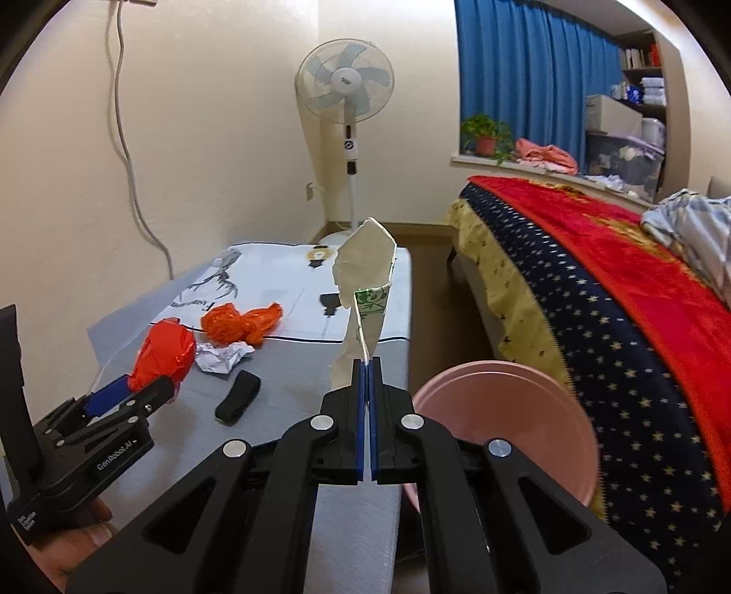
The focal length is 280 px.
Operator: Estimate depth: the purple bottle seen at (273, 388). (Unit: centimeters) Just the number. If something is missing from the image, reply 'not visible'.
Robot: not visible
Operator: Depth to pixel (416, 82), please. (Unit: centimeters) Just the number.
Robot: 117.1
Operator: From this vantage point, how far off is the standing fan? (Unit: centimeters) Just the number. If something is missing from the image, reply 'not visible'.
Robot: 98.2
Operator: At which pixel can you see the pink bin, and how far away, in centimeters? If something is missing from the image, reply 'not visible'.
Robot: (503, 430), 36.1 centimetres
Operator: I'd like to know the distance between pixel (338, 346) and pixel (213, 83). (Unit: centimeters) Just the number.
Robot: 71.7
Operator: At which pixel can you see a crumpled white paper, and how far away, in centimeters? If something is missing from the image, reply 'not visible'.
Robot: (222, 357), 32.8 centimetres
